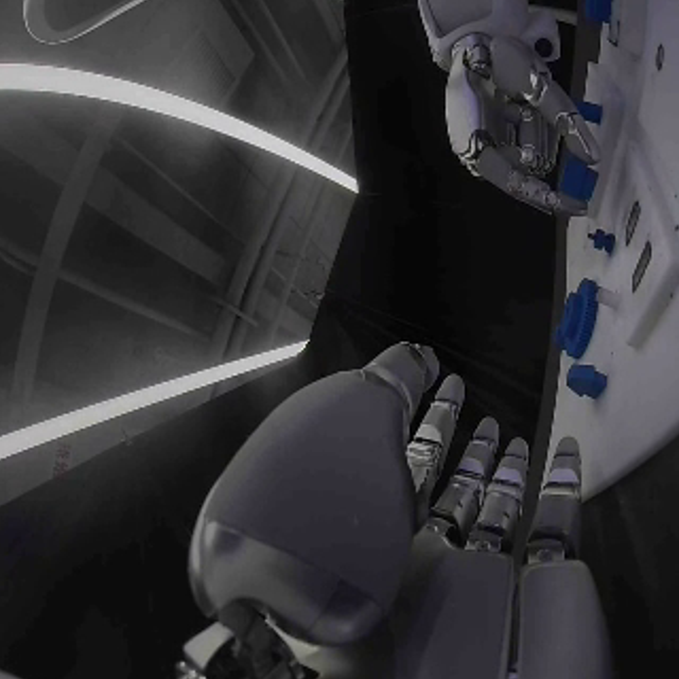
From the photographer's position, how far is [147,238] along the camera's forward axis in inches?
71.76

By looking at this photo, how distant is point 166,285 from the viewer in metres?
2.03

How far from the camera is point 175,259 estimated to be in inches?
80.22

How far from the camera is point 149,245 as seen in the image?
184.2cm

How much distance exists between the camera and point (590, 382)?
12.2cm

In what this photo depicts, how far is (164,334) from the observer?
83.00 inches

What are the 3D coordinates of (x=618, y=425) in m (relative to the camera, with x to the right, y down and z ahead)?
(0.129, 0.031, 0.094)

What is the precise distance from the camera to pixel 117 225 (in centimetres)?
162.5

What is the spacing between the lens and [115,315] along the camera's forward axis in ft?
5.76

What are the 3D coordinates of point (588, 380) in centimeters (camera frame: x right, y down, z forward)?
(13.6, 1.7, 12.3)

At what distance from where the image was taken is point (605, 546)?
0.259 ft
